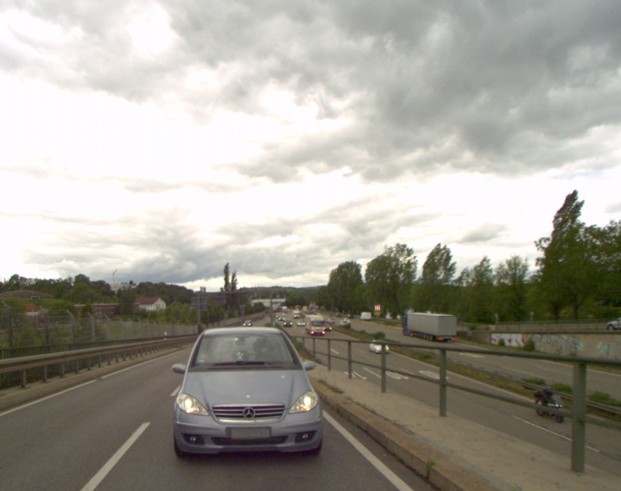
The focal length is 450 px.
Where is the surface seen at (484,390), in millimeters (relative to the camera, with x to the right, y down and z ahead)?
(11709, 10270, 33130)

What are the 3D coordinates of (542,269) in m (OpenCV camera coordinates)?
(29.86, 3.89, 68.23)

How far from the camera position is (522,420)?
4824mm

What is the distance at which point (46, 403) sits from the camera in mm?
9263

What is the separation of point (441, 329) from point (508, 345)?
30.2 feet

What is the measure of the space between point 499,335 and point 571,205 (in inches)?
937

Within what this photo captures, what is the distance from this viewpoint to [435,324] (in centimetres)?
7093

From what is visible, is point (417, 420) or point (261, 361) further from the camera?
point (417, 420)

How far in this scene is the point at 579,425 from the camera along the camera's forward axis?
401cm

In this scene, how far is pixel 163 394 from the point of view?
10601mm

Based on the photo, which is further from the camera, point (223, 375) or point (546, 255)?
point (546, 255)

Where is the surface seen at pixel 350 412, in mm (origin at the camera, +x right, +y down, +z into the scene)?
(638, 2865, 7690)

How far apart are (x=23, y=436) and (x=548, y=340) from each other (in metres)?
57.9

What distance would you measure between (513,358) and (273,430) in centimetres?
5171

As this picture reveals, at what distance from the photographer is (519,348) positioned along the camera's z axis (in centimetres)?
5846

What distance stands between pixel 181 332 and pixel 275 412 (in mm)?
42623

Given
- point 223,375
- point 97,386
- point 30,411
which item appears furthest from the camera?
point 97,386

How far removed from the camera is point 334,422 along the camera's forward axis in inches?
300

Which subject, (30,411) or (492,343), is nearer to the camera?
(30,411)

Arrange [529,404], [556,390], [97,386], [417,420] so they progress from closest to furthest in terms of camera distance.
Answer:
[417,420] → [97,386] → [529,404] → [556,390]

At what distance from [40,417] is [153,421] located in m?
2.42

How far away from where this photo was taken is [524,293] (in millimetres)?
87207

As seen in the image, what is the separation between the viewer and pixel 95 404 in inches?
356
